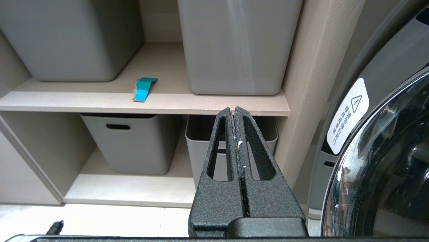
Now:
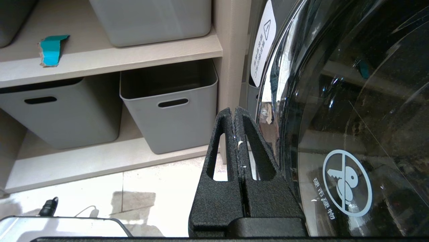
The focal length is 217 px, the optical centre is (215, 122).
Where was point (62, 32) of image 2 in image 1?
[153, 75]
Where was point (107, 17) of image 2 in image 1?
[195, 69]
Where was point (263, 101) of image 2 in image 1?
[342, 169]
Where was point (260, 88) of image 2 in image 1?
[339, 157]
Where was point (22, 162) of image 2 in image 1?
[83, 176]
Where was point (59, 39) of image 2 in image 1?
[150, 80]
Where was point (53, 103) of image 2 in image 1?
[127, 131]
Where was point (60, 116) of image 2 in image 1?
[127, 142]
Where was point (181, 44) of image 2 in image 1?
[251, 99]
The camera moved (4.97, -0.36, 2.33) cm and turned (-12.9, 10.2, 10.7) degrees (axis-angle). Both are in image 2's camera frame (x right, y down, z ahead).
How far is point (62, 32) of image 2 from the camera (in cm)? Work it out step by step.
Same point in image 1: (153, 75)
Lens distortion: small
Without the rotation = (153, 75) rotated by (12.9, -10.2, -10.7) degrees = (88, 33)
Shift in x = 88 - 62 = 26 px
Pixels from centre = 88 - 215 = -127 px
Depth = (focal length * move right - pixels from centre * move ahead) / shift = (217 * 4.97 - (-127) * 2.33) / 26 = (1078.49 - (-295.91)) / 26 = 1374.4 / 26 = 52.9 cm
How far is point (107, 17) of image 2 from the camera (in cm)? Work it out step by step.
Same point in image 1: (195, 69)
Lens distortion: small
Without the rotation = (195, 69) rotated by (12.9, -10.2, -10.7) degrees = (136, 19)
Shift in x = 136 - 107 = 29 px
Pixels from centre = 136 - 215 = -79 px
Depth = (focal length * move right - pixels from centre * move ahead) / shift = (217 * 4.97 - (-79) * 2.33) / 29 = (1078.49 - (-184.07)) / 29 = 1262.56 / 29 = 43.5 cm
